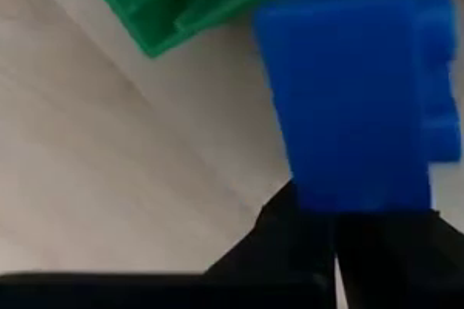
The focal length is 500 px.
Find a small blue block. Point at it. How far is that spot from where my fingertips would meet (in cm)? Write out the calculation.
Where the fingertips would meet: at (340, 168), depth ≈ 10.9 cm
Small blue block: at (364, 87), depth ≈ 7.2 cm
Ahead = object depth − fingertip depth = 7.2 − 10.9 = -3.7 cm
Right of the fingertips ≈ 0.0 cm
Down from the fingertips ≈ -1.8 cm
Straight-line distance = √(ahead² + right² + down²) = √((-3.7)² + 0.0² + (-1.8)²) = 4.1 cm
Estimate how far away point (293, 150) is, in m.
0.077
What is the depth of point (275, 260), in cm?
6.1
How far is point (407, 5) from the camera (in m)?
0.066
